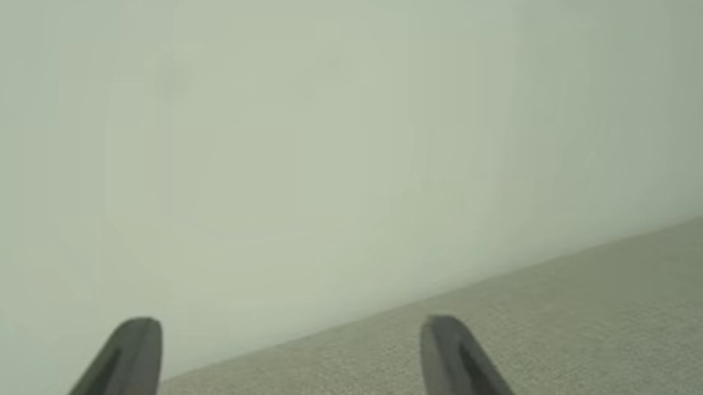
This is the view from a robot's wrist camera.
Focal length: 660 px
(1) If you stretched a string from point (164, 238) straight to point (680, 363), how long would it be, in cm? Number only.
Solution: 33.5
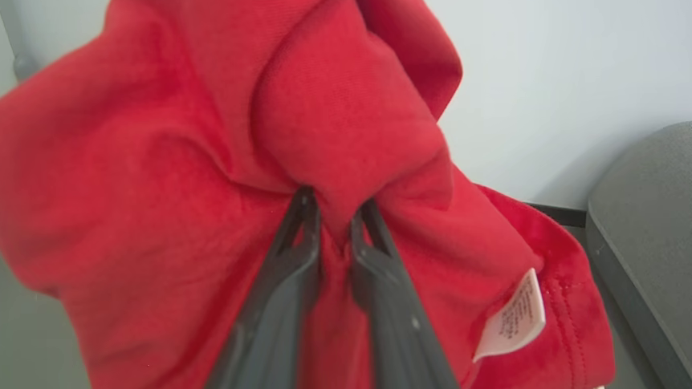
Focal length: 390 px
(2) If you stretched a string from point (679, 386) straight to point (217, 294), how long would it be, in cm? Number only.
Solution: 69.4
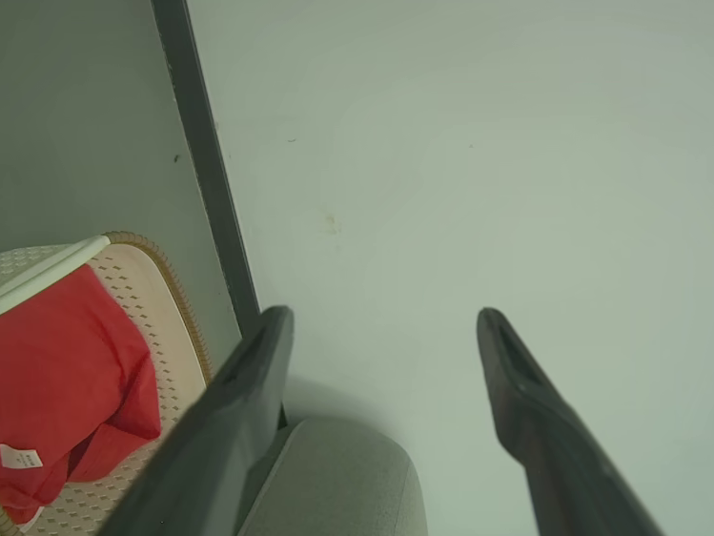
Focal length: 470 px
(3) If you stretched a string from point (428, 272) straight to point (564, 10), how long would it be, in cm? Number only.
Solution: 36.6
